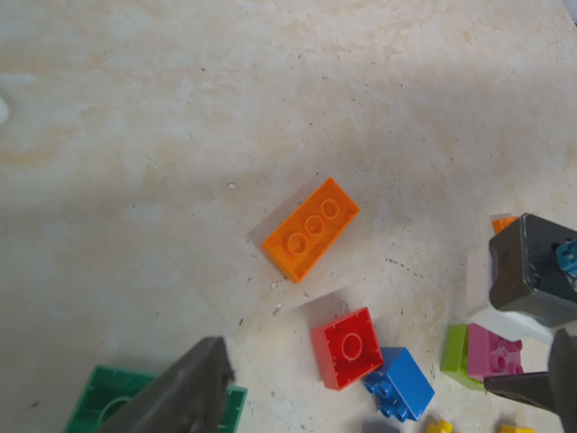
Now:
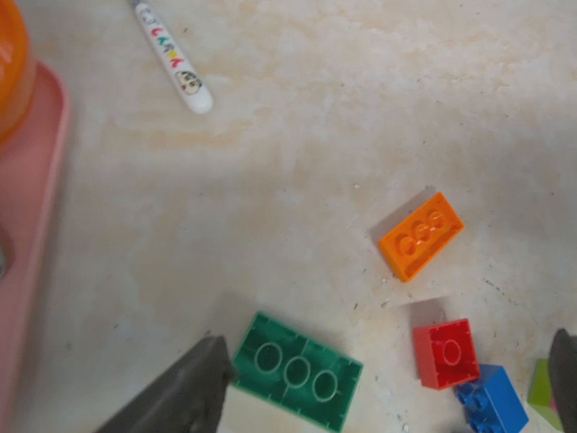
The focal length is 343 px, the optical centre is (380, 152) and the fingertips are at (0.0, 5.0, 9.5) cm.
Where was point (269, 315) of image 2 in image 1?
[115, 365]
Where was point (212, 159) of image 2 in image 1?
[17, 183]
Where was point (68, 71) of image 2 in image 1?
out of view
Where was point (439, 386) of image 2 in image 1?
[340, 386]
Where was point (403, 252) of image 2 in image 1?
[292, 251]
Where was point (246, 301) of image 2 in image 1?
[88, 352]
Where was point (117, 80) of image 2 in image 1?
out of view
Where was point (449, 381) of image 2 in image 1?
[351, 378]
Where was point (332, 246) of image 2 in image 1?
[205, 260]
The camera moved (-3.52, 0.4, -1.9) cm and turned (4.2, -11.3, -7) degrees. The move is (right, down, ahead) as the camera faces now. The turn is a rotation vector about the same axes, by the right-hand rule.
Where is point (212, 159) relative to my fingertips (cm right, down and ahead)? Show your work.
Match in image 1: (17, 183)
Lens distortion: small
With the camera's turn undone = (17, 183) rotated by (-4.2, 11.3, 7) degrees = (134, 168)
Parallax in x = 134 - 212 = -78 px
Pixels from centre = 134 - 380 = -246 px
Depth = (focal length · move right - pixels from centre · move ahead) / parallax = (343 · (-3.52) - (-246) · (-1.9)) / (-78) = (-1207.36 - 467.4) / (-78) = -1674.76 / (-78) = 21.5 cm
Right of the camera = (x - centre x) · depth / focal length = (212 - 380) · 21.5 / 343 = -10.5 cm
Down from the camera = (y - centre y) · depth / focal length = (159 - 152) · 21.5 / 343 = 0.4 cm
Offset = (right, down, depth) - fingertips = (-10.5, 0.4, 21.5) - (0.0, 5.0, 9.5) = (-10.5, -4.6, 12.0) cm
Between the fingers? no
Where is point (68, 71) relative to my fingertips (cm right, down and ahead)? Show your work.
Match in image 1: out of view, so can't triangulate
Depth by eye ≈ 20.1 cm
Right of the camera ≈ -18.4 cm
Down from the camera ≈ -4.5 cm
Offset = (right, down, depth) - fingertips = (-18.4, -4.5, 20.1) - (0.0, 5.0, 9.5) = (-18.4, -9.5, 10.6) cm
Between the fingers? no
